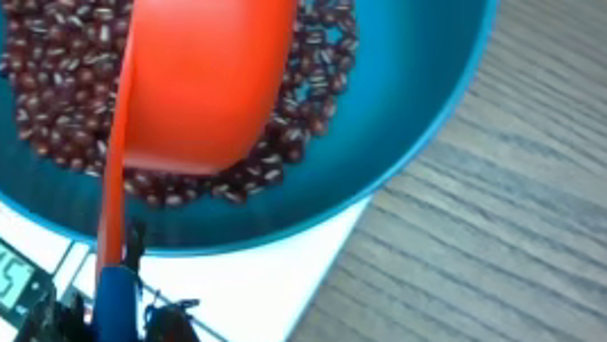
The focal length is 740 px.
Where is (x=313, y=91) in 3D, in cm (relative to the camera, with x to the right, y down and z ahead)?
(0.3, -2.6, 24.7)

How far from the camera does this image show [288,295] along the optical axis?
261mm

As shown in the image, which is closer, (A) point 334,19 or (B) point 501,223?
(A) point 334,19

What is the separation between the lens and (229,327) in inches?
10.21

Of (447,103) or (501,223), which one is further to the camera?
(501,223)

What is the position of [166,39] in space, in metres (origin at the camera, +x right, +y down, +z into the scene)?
(-0.025, -0.024, 0.131)

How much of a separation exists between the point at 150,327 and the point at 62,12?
174 mm

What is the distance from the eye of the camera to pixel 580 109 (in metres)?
0.294

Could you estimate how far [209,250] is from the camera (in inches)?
7.13

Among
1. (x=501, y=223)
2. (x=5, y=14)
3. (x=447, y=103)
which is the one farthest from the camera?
(x=501, y=223)

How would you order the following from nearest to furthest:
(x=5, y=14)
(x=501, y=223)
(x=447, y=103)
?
(x=447, y=103) → (x=5, y=14) → (x=501, y=223)

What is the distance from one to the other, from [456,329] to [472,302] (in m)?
0.011

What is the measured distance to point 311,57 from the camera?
248mm

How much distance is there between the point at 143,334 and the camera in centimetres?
8.4

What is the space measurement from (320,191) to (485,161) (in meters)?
0.092

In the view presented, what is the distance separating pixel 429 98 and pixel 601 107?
0.388ft

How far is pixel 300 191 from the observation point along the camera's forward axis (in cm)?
23.3

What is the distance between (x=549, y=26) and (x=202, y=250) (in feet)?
0.591

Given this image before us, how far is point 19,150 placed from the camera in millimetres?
213

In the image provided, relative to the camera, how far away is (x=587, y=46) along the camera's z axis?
0.297 metres

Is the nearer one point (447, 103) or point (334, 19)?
point (447, 103)

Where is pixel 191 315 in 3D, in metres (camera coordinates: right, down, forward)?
(-0.039, 0.050, 0.260)

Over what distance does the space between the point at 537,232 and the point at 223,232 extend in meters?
0.129
